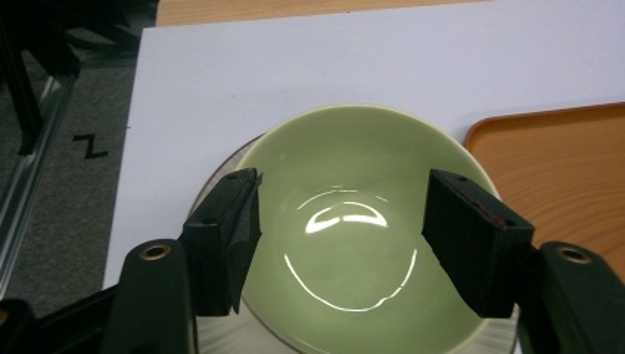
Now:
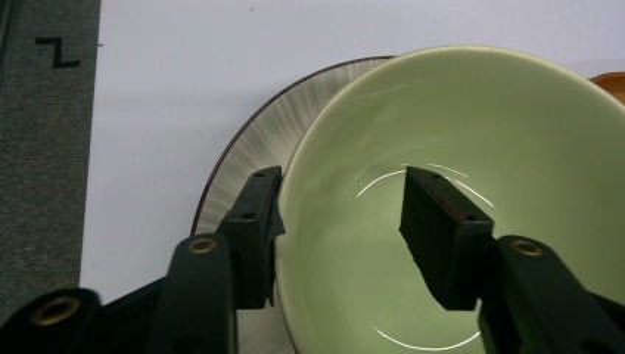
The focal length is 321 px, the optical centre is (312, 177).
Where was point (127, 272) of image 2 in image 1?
hidden
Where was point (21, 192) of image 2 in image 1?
[45, 271]
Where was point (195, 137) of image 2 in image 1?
[191, 184]
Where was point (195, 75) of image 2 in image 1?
[192, 143]
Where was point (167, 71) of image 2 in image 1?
[173, 141]
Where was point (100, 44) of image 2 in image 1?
[130, 127]
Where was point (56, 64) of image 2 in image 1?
[88, 155]
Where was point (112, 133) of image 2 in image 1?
[134, 184]
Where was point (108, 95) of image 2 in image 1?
[132, 159]
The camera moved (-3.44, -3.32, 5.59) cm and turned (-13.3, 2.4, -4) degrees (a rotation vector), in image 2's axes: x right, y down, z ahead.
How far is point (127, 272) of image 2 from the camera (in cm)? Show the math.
Same point in image 1: hidden, so can't triangulate
Estimated depth ~ 14.1 cm
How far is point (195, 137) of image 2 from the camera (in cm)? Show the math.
Same point in image 1: (191, 184)
Lens distortion: small
Without the rotation = (191, 184) rotated by (13.3, -2.4, 4) degrees = (174, 99)
Disparity in y = 99 - 137 = -38 px
Pixels from centre = 99 - 177 = -78 px
Depth = (focal length * move down - pixels from centre * move ahead) / disparity = (321 * (-3.32) - (-78) * 5.59) / (-38) = (-1065.72 - (-436.02)) / (-38) = -629.7 / (-38) = 16.6 cm
